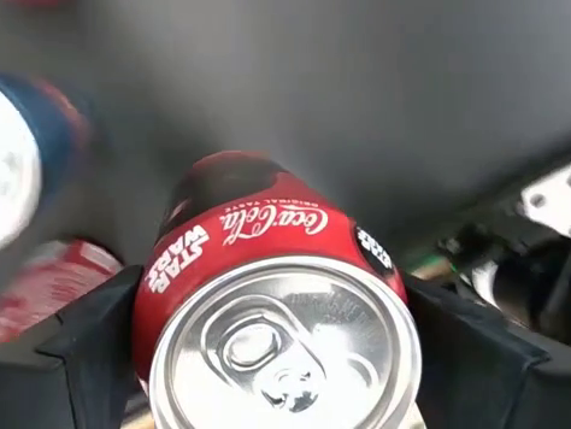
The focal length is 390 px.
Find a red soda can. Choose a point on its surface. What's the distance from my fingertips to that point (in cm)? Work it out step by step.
Where the fingertips would meet: pixel (268, 282), depth ≈ 10.9 cm
Red soda can: pixel (260, 256), depth ≈ 7.5 cm
Ahead = object depth - fingertip depth = 7.5 - 10.9 = -3.4 cm
Right of the fingertips ≈ -0.5 cm
Down from the fingertips ≈ -1.1 cm
Total distance = √(ahead² + right² + down²) = √((-3.4)² + (-0.5)² + (-1.1)²) = 3.6 cm
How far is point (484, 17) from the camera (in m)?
0.261
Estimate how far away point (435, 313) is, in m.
0.080
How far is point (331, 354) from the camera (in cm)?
8.0
